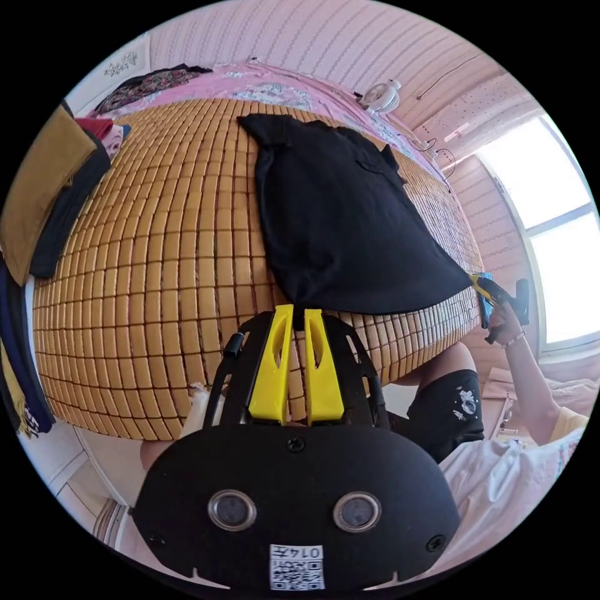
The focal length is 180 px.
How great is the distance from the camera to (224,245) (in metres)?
0.236

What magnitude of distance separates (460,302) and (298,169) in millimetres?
699

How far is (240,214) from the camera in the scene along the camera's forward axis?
0.830ft

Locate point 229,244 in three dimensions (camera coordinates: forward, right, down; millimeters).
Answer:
(239, -109, -93)

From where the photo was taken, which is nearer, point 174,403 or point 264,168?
point 174,403

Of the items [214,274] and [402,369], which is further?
[402,369]

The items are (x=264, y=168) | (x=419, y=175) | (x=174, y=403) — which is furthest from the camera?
(x=419, y=175)

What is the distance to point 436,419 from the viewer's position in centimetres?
32.3

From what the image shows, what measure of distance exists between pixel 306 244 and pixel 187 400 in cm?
28.4

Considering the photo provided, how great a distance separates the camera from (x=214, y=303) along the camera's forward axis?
0.220 m

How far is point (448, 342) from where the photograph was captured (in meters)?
0.436

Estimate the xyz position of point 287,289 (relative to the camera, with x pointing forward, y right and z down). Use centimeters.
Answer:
(25.3, -2.2, -2.5)

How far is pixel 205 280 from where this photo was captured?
0.220 metres

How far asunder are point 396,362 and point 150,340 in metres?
0.427

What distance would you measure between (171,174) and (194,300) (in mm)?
259

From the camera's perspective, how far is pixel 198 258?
221 millimetres

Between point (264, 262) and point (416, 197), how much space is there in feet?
2.191

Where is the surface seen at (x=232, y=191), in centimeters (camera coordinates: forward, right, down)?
(25.5, -12.3, -20.1)

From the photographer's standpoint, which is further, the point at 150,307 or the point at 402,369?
the point at 402,369

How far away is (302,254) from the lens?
0.267 m

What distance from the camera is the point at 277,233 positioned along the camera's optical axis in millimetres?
266

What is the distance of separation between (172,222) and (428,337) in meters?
0.587

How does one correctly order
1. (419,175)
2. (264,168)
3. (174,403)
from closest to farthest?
(174,403)
(264,168)
(419,175)
